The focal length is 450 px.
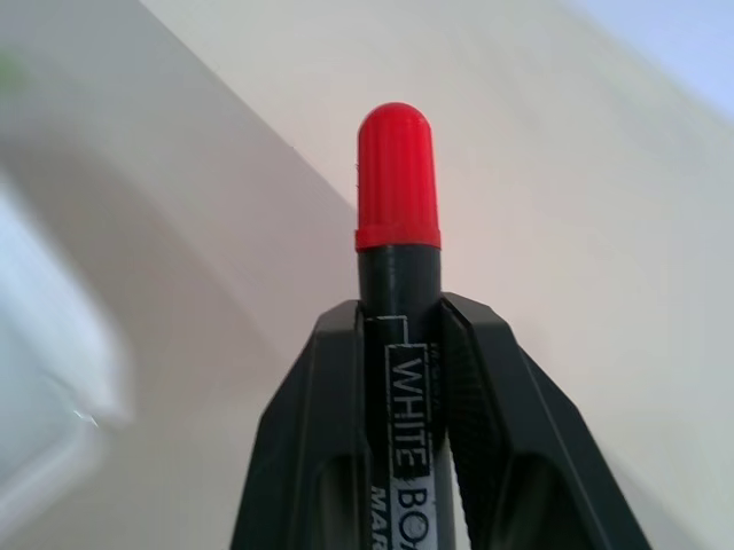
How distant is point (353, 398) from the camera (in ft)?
0.21

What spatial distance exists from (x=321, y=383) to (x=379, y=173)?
0.05 m

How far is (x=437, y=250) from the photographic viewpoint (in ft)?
0.30

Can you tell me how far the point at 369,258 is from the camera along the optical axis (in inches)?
3.53

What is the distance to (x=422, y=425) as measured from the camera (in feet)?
0.27

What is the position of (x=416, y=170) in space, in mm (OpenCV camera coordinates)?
(11, -21, 92)

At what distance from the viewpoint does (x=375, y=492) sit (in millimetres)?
80

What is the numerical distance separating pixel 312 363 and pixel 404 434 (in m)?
0.03

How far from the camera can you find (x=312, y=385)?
0.07m

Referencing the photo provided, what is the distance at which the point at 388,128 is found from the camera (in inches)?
3.66

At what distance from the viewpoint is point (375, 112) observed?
96 millimetres

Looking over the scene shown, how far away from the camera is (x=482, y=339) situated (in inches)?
2.85

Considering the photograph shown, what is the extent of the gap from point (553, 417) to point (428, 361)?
0.087 ft

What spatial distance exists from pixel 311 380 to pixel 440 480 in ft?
0.11

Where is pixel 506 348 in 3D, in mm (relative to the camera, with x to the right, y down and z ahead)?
(23, 12, 71)

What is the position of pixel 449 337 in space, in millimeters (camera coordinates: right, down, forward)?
(16, 12, 84)
